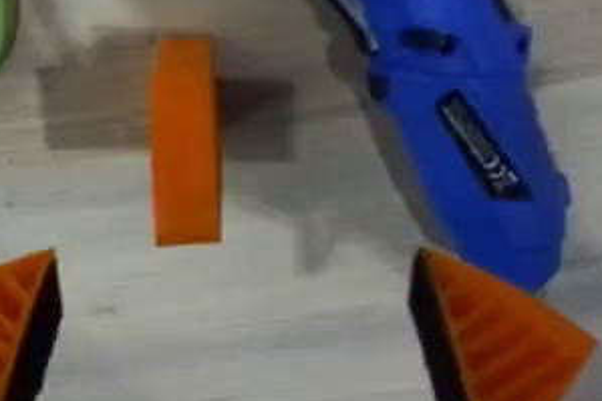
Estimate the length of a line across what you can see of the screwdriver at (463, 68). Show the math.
True span ≈ 5.4 cm
Edges: (375, 102), (527, 44)
Span in pixels = √((527 - 375)² + (102 - 44)²) = 163 px
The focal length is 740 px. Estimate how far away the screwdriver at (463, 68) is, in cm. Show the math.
Distance = focal length · true span / span in pixels = 740 · 5.4 / 163 = 24.5 cm
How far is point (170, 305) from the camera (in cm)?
33.5
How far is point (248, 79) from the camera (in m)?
0.283
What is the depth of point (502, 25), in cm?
23.9
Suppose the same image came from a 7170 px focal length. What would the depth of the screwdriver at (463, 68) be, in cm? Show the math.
Distance = focal length · true span / span in pixels = 7170 · 5.4 / 163 = 237.5 cm
